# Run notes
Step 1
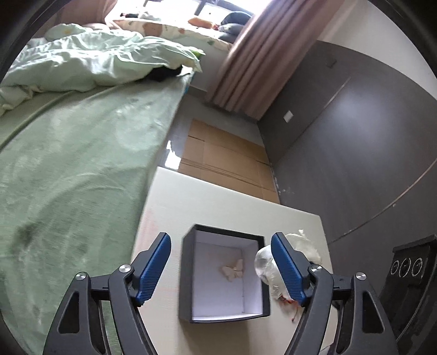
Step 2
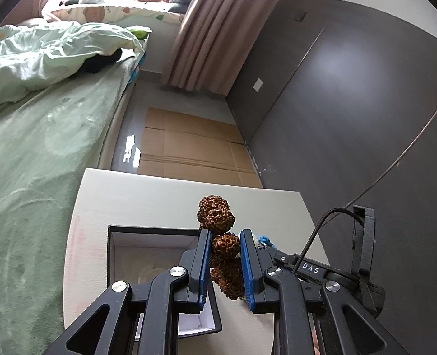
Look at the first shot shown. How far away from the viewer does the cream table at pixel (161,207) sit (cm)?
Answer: 24.2
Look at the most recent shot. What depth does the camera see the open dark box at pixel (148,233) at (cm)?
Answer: 18.4
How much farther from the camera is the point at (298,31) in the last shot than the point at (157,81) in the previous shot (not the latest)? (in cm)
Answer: 35.9
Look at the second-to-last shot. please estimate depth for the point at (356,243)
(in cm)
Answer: 51.6
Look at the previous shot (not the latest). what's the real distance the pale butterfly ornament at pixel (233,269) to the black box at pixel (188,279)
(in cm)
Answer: 9.6
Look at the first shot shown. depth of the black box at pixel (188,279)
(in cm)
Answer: 15.7
